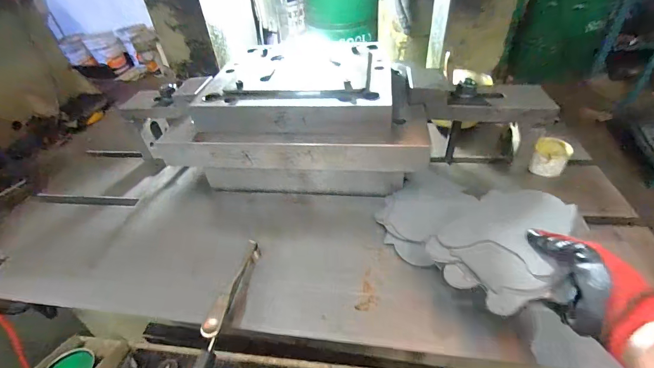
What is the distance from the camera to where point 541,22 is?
2.31 m

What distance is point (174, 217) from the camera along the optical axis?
0.62 metres

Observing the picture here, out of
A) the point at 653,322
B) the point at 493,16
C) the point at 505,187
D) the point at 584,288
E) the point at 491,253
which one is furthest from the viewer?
the point at 493,16

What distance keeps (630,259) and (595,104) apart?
2356 mm

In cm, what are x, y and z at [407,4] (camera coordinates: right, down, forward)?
(31.1, -69.6, 126.5)

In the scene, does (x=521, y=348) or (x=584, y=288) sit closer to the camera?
(x=584, y=288)

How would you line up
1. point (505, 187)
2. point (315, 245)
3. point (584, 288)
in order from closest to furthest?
point (584, 288) → point (315, 245) → point (505, 187)

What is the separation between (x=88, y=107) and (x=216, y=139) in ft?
6.95

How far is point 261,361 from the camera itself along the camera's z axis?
0.44 meters

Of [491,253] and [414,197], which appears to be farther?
[414,197]

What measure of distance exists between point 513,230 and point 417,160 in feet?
0.52

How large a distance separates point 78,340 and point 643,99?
2720 mm

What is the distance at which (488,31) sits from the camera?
2.503ft

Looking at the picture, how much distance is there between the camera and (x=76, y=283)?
1.897 ft

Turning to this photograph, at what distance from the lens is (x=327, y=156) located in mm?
507

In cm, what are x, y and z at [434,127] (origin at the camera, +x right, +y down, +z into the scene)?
(24.6, -13.0, 74.9)

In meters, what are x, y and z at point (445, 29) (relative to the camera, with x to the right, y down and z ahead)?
(0.282, -0.369, 0.780)

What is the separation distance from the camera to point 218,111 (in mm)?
499

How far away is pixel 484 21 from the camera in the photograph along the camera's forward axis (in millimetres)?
754

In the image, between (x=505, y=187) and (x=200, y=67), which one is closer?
(x=505, y=187)

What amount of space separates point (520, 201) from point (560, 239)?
9.0 cm

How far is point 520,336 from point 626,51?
2149 mm

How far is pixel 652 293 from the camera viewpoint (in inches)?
10.56
